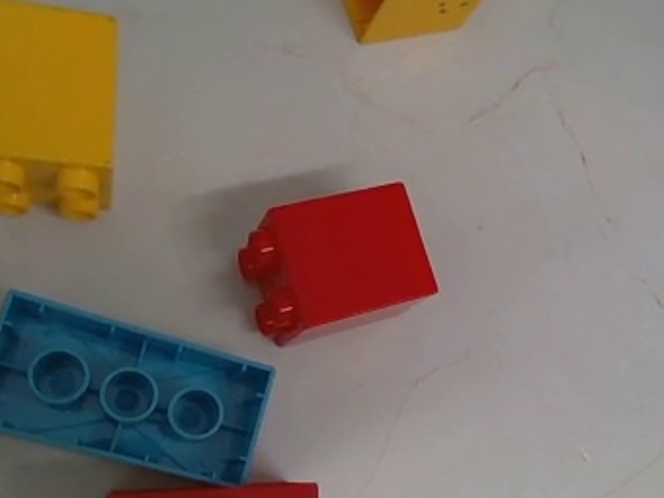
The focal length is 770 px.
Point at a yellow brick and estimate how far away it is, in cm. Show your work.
Position in the image: (40, 81)
Edge pixels: (33, 203), (46, 4)
Size in pixels = √((46 - 33)² + (203 - 4)²) = 199 px
True size ≈ 4.7 cm
Distance = focal length · true size / size in pixels = 770 · 4.7 / 199 = 18.2 cm
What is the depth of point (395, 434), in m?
0.23
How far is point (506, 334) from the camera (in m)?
0.25
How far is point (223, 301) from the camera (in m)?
0.21
